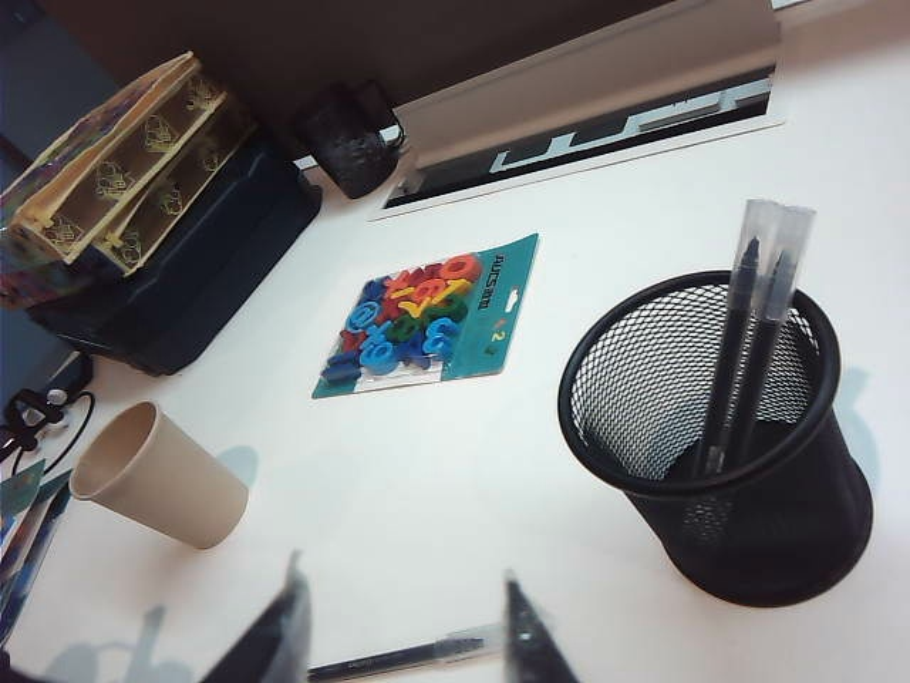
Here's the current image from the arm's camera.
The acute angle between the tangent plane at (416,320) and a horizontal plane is 1 degree.
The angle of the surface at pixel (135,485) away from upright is 8 degrees.
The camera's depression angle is 36 degrees.
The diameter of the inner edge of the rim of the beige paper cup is 70 millimeters.
